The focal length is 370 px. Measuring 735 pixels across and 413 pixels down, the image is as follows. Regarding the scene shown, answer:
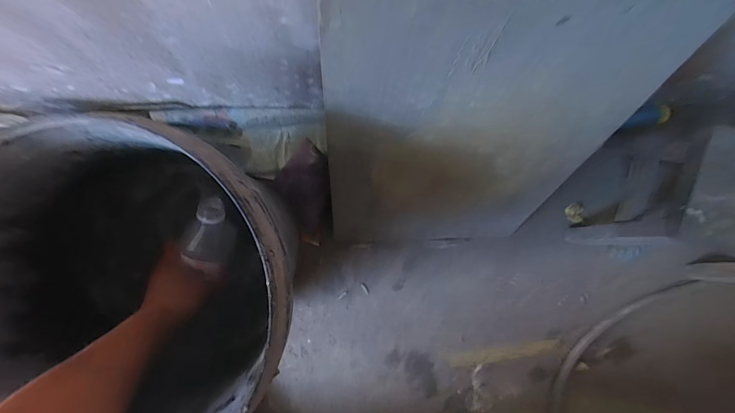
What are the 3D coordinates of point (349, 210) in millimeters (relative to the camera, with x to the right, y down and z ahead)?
(-28, 6, 538)

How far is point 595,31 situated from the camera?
0.292 metres

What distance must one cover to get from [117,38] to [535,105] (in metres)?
0.400

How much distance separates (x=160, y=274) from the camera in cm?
43.9

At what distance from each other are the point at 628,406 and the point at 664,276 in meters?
0.274

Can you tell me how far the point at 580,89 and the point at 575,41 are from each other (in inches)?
2.44

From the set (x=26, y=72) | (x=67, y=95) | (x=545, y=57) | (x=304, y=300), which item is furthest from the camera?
(x=304, y=300)

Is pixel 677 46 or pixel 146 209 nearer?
pixel 677 46

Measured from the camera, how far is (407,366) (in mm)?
666

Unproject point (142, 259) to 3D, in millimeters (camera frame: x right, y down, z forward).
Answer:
(-329, 78, 522)

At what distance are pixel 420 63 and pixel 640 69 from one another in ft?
0.643

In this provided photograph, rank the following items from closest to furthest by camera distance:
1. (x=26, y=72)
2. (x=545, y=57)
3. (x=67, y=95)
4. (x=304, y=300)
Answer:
(x=545, y=57)
(x=26, y=72)
(x=67, y=95)
(x=304, y=300)

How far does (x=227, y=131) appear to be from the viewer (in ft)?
1.998

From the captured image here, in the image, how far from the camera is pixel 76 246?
434mm

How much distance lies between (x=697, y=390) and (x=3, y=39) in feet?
4.672

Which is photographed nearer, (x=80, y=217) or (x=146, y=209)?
(x=80, y=217)

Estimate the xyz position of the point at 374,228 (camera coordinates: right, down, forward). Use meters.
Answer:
(0.010, 0.037, 0.616)

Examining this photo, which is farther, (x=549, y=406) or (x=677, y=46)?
(x=549, y=406)

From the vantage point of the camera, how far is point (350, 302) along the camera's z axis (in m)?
0.657

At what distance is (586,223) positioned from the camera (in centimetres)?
68.1

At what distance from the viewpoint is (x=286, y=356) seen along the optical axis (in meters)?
0.647

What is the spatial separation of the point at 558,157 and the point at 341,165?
0.256m

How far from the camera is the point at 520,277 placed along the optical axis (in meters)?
0.679
